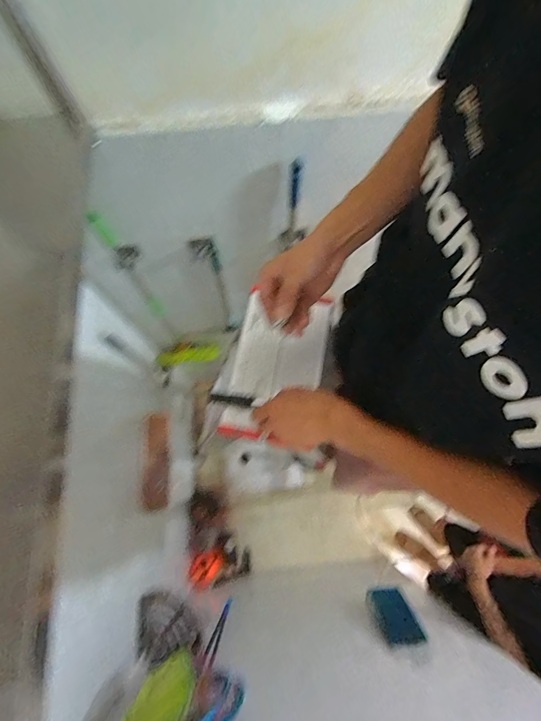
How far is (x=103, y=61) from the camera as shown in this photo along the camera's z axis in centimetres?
48.7

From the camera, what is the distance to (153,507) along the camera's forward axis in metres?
1.245

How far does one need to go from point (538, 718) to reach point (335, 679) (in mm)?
467

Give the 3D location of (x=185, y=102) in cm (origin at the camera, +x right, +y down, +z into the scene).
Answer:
(-14.7, -44.6, 56.6)

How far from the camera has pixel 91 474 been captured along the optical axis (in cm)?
131.1

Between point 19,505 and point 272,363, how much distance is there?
1.123m

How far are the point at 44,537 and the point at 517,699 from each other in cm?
144.6

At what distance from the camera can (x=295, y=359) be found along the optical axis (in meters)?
0.587

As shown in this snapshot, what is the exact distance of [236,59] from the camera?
52.9cm

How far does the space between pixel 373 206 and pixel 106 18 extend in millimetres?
432

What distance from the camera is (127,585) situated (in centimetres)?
148.8

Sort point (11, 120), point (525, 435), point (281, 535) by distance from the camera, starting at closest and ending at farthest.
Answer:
point (525, 435) → point (11, 120) → point (281, 535)

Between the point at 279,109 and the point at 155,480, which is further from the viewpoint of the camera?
the point at 155,480

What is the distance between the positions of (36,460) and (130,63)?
4.120 ft

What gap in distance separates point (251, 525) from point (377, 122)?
188.7cm

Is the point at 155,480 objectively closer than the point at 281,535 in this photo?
Yes

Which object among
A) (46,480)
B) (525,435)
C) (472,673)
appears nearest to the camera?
(525,435)

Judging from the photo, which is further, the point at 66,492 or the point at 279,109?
the point at 66,492

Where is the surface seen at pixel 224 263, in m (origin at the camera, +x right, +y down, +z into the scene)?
(-0.137, -0.290, 0.979)

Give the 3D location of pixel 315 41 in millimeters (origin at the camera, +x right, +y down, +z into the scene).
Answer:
(72, -509, 524)

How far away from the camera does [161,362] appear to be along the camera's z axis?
1463 mm

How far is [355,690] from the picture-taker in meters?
0.870

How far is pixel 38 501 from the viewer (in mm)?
1164
